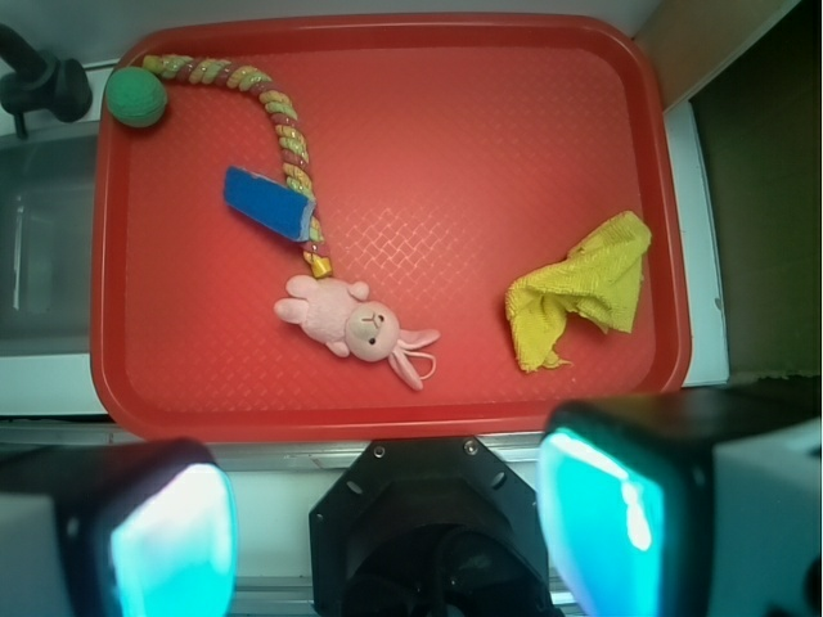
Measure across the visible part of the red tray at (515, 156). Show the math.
Real span ≈ 40.8 cm
Opposite edges: (94, 234), (676, 220)
Apparent span = sqrt((676 - 94)^2 + (234 - 220)^2) = 582 px
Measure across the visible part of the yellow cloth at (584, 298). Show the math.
Real span ≈ 9.6 cm
Opposite edges: (513, 345), (643, 260)
Apparent span = sqrt((643 - 513)^2 + (345 - 260)^2) = 155 px
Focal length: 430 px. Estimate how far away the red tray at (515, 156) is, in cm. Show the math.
Distance from the camera = focal length * real span / apparent span = 430 * 40.8 / 582 = 30.1 cm
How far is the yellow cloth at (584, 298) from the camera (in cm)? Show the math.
Distance from the camera = focal length * real span / apparent span = 430 * 9.6 / 155 = 26.6 cm
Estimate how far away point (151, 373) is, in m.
0.29
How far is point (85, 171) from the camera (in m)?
0.31
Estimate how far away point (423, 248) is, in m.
0.30
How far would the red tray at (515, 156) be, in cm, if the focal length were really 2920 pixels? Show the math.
Distance from the camera = focal length * real span / apparent span = 2920 * 40.8 / 582 = 204.7 cm
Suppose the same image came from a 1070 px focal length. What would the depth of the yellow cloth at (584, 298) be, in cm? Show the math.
Distance from the camera = focal length * real span / apparent span = 1070 * 9.6 / 155 = 66.3 cm
